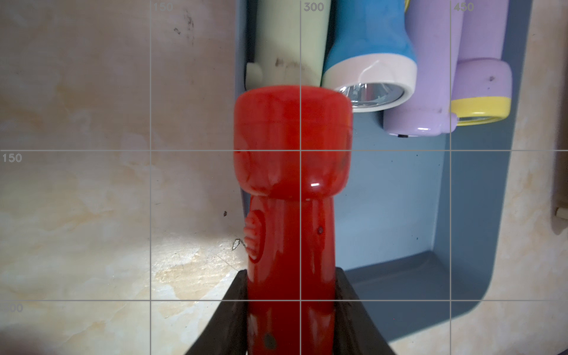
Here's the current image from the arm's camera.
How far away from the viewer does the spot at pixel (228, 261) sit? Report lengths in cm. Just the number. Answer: 12.9
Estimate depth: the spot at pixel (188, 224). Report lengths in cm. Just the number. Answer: 11.9
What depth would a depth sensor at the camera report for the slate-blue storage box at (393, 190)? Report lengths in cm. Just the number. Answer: 16.1
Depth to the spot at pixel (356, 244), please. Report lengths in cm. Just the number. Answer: 15.7
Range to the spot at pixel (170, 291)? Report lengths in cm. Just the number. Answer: 12.1
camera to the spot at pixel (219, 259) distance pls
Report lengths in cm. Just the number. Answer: 12.7
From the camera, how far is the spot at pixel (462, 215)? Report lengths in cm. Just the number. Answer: 16.3
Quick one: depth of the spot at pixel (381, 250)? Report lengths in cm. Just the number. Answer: 16.6
